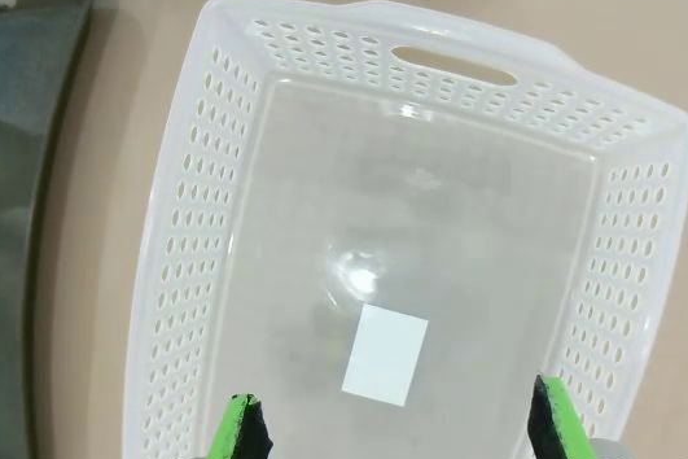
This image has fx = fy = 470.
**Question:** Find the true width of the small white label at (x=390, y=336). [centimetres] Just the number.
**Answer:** 3.6

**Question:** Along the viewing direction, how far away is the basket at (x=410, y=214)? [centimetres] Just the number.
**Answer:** 24.4

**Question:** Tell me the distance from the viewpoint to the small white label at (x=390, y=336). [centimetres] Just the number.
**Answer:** 25.3

